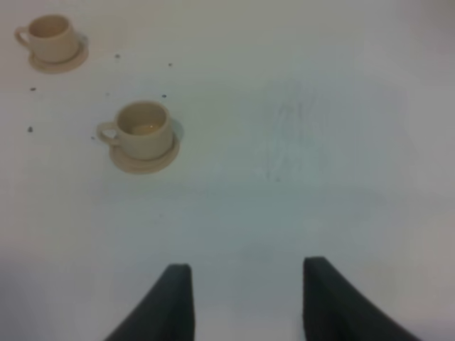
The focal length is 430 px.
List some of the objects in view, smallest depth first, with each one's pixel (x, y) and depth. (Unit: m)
beige saucer: [129, 165], 0.445 m
beige cup: [144, 131], 0.447 m
beige cup: [52, 39], 0.527 m
beige saucer: [82, 55], 0.574 m

